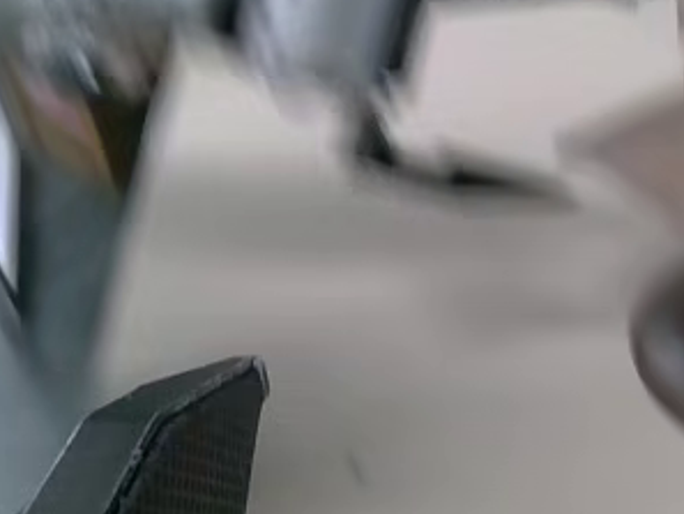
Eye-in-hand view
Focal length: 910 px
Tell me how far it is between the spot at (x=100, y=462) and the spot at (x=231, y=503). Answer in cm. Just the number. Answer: 2.3
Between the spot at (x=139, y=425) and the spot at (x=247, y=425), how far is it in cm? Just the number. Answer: 2.5
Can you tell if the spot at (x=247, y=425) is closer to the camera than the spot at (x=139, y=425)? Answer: no
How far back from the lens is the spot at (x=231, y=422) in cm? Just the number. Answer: 9.4
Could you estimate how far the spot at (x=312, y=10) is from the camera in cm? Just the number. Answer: 34.7
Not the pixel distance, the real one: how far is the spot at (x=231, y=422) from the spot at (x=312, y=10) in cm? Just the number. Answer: 27.5
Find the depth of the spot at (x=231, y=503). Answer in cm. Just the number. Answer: 9.2
